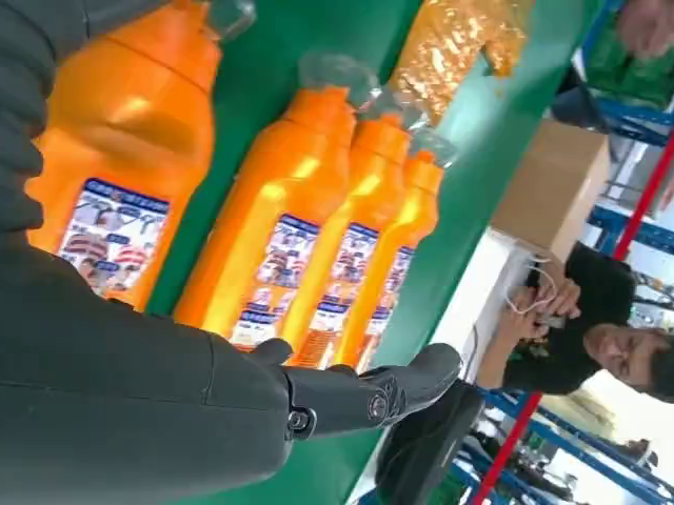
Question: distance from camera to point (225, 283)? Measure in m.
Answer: ~0.342m

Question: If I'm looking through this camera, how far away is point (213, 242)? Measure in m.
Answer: ~0.349m

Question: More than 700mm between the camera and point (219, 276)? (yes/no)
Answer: No

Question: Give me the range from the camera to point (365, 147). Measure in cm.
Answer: ~41.4cm

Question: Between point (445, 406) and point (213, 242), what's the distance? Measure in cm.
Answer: ~77.1cm

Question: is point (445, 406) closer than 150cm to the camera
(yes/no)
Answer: Yes

